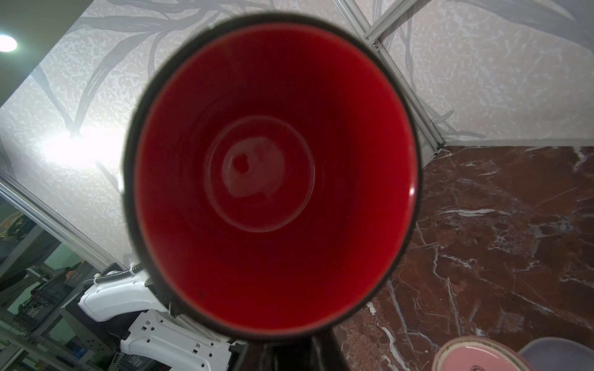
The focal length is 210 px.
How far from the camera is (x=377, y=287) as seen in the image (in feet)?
0.21

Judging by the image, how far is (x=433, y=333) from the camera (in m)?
0.34

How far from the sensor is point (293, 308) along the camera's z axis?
0.07 meters

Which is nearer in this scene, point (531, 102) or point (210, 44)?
point (210, 44)

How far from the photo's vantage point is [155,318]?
1.309ft

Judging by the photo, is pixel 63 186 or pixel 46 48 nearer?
pixel 46 48

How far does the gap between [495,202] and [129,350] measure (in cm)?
73.1

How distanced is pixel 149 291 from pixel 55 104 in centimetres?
62.8

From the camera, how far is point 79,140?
23.38 inches

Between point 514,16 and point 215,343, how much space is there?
2.548 feet

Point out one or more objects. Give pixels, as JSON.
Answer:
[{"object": "ceiling lamp", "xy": [6, 43]}]

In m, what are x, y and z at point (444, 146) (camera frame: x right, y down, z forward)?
(0.496, -0.122, 0.666)

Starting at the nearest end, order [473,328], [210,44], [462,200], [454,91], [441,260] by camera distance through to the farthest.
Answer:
[210,44] < [473,328] < [441,260] < [462,200] < [454,91]

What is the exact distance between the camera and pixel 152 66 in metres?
0.58

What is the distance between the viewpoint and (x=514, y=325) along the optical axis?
281 millimetres

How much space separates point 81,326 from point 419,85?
0.91m

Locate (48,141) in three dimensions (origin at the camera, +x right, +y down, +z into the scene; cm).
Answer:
(-67.2, -12.0, 58.4)

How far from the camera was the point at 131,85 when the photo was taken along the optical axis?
0.58 metres
